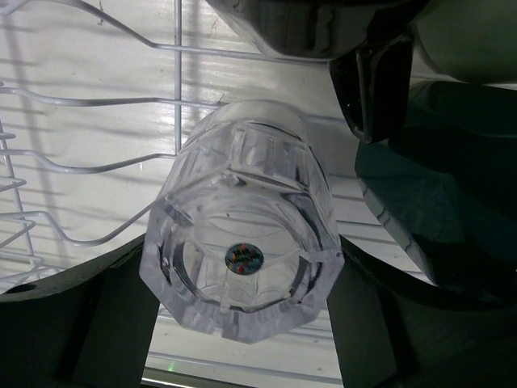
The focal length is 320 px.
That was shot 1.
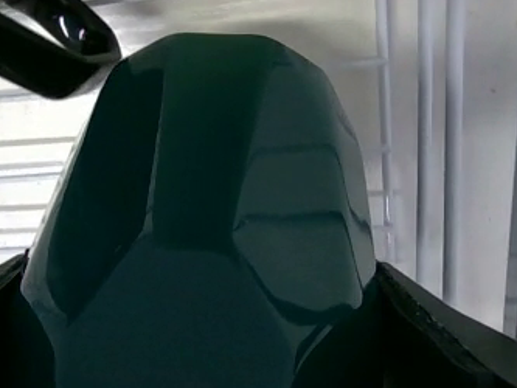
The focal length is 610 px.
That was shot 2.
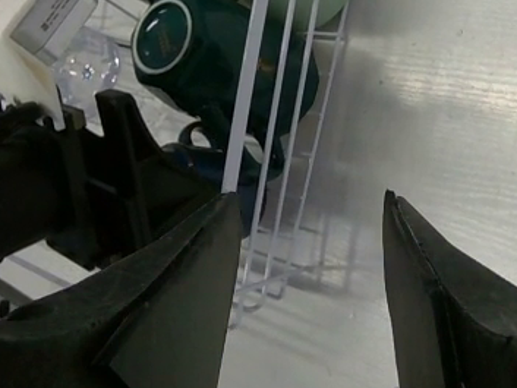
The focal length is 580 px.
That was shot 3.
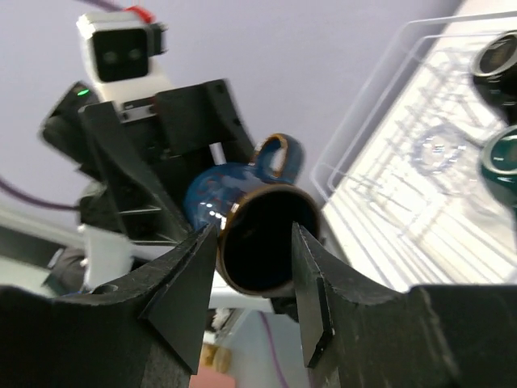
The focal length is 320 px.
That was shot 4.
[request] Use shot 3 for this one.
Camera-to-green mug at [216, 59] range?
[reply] ~33.4 centimeters
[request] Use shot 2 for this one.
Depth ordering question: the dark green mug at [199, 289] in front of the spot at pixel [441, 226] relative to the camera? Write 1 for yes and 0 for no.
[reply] 1
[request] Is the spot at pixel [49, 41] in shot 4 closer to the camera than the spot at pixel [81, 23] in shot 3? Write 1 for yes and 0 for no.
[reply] 0
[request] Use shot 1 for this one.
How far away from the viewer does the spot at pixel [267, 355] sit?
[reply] ~29.1 centimeters
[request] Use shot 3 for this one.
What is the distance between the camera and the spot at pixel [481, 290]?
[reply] ~8.3 centimeters
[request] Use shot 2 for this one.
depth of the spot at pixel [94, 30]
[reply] ~17.6 centimeters
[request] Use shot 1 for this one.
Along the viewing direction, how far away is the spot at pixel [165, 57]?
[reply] ~18.2 centimeters
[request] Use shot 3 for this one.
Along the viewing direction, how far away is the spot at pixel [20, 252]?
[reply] ~67.2 centimeters
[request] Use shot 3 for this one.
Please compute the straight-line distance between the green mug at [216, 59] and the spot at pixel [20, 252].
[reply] ~43.4 centimeters
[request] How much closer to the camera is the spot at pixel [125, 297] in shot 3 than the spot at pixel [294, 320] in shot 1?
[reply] 2.2 centimeters
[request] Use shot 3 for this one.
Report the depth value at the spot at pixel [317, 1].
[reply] ~36.4 centimeters
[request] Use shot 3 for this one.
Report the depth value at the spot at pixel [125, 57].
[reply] ~42.6 centimeters
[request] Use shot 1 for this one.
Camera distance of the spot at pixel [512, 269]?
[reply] ~7.8 centimeters
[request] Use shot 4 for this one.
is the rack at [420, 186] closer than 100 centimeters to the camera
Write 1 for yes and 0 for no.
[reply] 1
